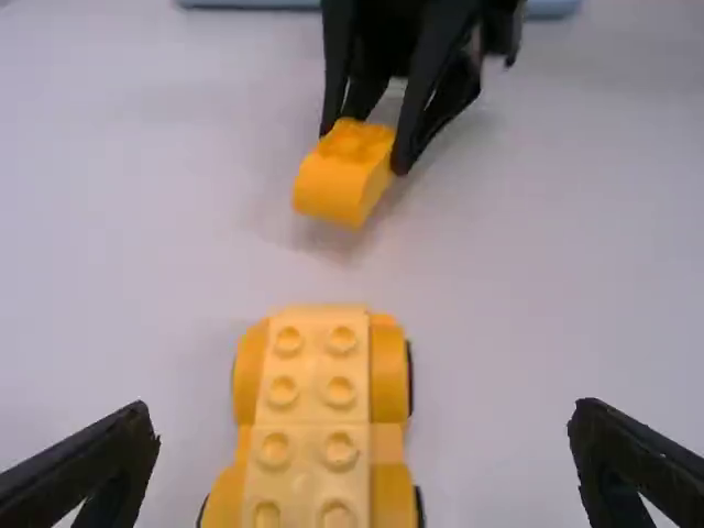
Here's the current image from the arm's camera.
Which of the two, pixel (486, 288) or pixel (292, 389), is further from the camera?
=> pixel (486, 288)
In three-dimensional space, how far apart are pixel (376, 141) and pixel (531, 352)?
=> 11.2 centimeters
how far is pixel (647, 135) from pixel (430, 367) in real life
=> 21.2 centimeters
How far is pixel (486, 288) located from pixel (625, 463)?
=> 12.1 centimeters
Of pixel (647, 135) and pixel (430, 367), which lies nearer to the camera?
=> pixel (430, 367)
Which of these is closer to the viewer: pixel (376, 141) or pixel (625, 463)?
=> pixel (625, 463)
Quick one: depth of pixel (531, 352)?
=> 17.3 centimeters
